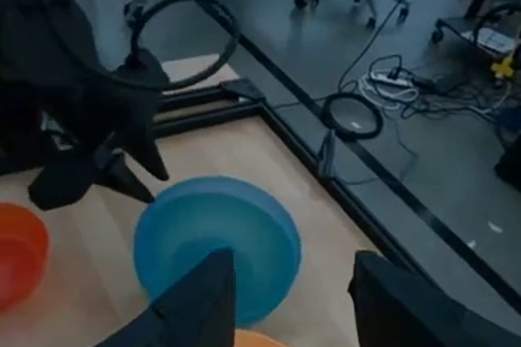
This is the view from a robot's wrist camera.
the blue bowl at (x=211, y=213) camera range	19.7 inches
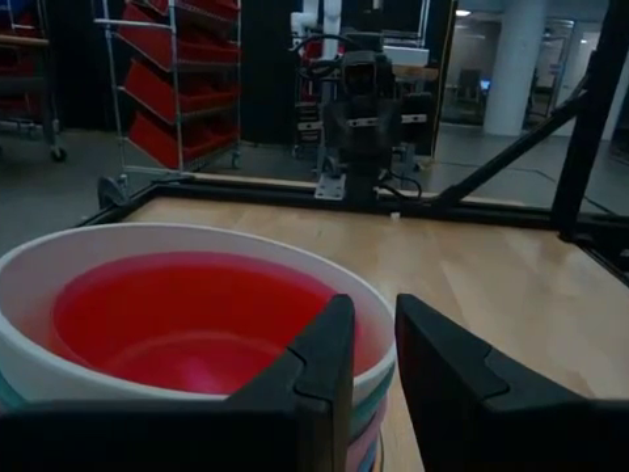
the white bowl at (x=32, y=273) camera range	6.1 inches
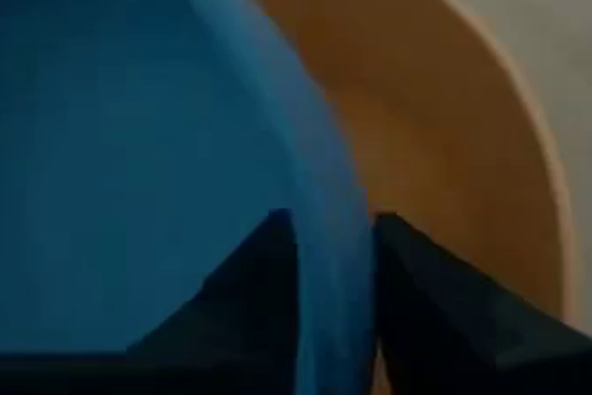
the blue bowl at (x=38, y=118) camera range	5.8 inches
